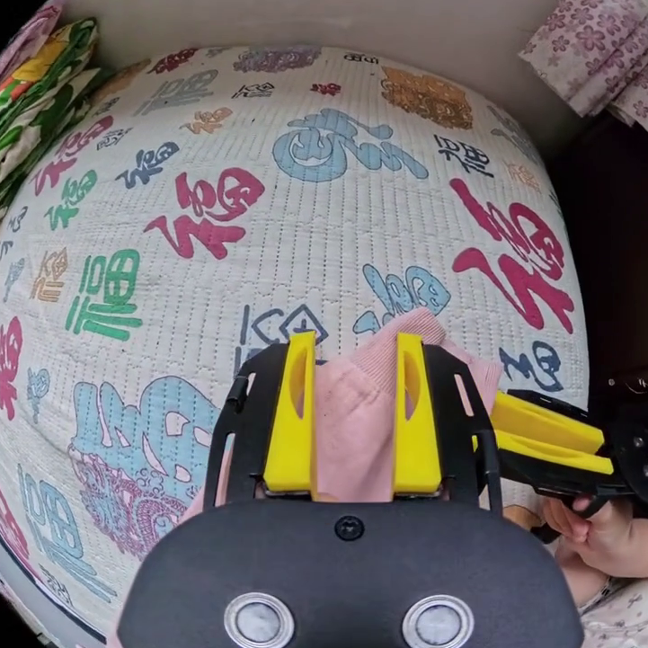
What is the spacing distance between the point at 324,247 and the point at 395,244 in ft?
0.271

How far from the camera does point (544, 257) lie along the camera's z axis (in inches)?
11.67

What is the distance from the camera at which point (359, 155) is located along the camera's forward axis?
0.309 m

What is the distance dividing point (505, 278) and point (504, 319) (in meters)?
0.060

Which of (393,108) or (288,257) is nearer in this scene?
(288,257)

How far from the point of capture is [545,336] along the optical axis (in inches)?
10.38

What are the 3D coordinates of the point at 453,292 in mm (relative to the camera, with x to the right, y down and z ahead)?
(150, -38, 268)

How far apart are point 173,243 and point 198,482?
25.7 cm

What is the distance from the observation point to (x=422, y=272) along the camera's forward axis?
0.271m

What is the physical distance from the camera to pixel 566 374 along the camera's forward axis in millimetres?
251

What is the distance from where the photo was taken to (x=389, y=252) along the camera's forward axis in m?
0.274

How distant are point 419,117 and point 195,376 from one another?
0.528 meters

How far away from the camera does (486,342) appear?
256 mm

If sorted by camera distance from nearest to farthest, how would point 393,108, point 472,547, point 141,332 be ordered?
point 472,547 < point 141,332 < point 393,108

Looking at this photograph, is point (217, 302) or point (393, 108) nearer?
point (217, 302)

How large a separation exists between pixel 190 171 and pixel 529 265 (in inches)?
19.86

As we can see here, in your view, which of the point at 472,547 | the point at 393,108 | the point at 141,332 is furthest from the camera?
the point at 393,108

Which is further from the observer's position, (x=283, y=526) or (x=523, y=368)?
(x=523, y=368)

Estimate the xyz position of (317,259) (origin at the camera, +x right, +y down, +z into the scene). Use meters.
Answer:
(-0.007, -0.069, 0.266)

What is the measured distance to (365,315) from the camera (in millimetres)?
254

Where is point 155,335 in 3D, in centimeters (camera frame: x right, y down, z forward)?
(-17.9, 1.1, 23.6)

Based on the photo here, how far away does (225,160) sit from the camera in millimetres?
294

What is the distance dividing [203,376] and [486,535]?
247 millimetres
